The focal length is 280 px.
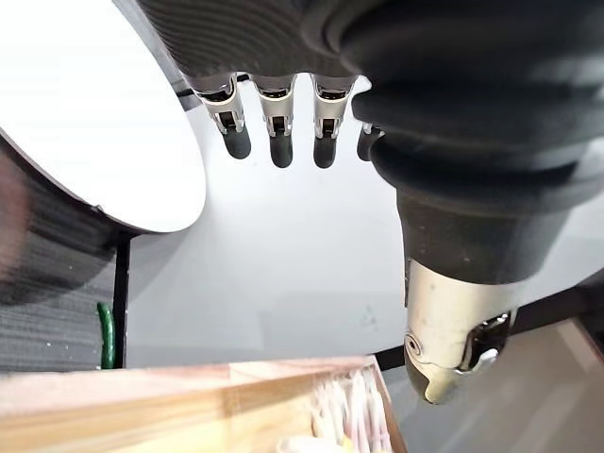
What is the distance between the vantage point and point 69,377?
0.222 ft

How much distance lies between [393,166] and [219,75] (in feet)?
0.214

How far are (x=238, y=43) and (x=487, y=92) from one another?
0.185ft

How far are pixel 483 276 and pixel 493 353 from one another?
0.127 ft

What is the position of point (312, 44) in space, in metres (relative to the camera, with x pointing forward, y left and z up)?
(0.062, -0.001, 0.041)

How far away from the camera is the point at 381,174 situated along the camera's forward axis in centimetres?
7.1

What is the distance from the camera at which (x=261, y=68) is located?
78 millimetres

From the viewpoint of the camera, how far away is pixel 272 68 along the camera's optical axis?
0.253ft

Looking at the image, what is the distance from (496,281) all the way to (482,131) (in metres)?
0.041

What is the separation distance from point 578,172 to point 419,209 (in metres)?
0.029

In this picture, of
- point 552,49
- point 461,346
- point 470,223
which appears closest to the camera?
point 552,49

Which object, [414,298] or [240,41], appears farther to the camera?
[414,298]

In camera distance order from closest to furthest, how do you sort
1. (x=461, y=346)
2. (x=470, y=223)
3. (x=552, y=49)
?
(x=552, y=49)
(x=470, y=223)
(x=461, y=346)

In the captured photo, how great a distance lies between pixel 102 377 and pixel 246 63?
0.091m

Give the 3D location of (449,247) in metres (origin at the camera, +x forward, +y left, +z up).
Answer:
(0.071, -0.035, -0.003)

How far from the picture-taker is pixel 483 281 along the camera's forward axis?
0.073 metres

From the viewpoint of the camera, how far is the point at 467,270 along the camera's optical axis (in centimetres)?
7.2

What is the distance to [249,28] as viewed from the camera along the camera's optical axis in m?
0.064

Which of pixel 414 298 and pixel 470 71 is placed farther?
pixel 414 298

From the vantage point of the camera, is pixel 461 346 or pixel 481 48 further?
pixel 461 346

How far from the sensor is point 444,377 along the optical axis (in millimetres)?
104

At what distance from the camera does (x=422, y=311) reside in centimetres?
9.2

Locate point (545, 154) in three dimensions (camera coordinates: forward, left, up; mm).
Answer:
(51, -42, 14)
